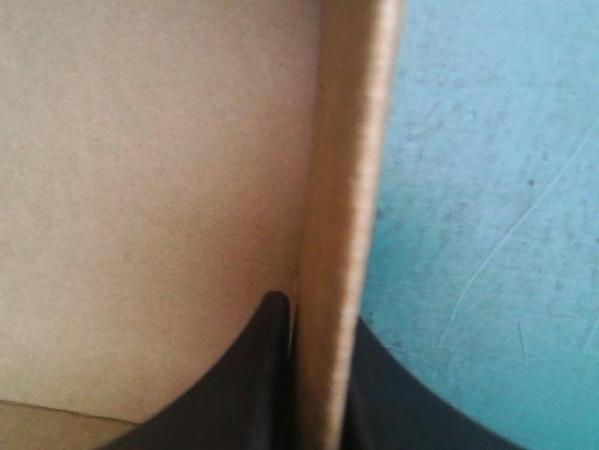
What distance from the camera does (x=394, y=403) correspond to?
0.234ft

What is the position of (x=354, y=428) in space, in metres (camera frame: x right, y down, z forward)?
(0.008, 0.032, 0.065)

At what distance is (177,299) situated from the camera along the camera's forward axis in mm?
166

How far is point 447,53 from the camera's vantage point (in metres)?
0.150

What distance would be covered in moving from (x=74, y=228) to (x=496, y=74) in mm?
151

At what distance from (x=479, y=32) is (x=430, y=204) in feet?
0.188

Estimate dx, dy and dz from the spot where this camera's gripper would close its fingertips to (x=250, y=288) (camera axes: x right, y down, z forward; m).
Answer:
(-0.018, -0.002, 0.040)

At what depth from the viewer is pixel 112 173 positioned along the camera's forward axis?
159mm

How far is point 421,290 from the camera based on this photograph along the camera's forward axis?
16.4cm

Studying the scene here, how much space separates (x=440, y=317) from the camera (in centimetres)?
16.6

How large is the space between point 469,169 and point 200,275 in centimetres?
9.9

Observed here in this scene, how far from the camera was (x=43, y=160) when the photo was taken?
15.8cm

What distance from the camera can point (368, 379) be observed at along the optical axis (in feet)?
0.259

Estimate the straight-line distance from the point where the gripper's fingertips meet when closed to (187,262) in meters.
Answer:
0.058

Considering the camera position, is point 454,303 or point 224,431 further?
point 454,303

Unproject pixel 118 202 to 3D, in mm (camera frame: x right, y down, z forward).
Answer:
(-62, 0, 160)

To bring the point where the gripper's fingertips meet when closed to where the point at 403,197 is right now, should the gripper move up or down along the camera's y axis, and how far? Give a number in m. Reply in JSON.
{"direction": "up", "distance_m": 0.034}

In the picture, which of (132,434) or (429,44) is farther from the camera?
(429,44)

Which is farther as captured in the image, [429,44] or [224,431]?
[429,44]

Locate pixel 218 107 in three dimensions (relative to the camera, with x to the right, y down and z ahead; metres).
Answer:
(-0.027, -0.032, 0.156)

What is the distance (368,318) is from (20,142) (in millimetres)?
134

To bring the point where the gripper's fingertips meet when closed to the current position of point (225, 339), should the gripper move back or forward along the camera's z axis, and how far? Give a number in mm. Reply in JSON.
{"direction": "forward", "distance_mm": 44}

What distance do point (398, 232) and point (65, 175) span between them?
116 mm

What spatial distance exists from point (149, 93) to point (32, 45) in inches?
1.52

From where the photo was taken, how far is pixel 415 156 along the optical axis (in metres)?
0.156
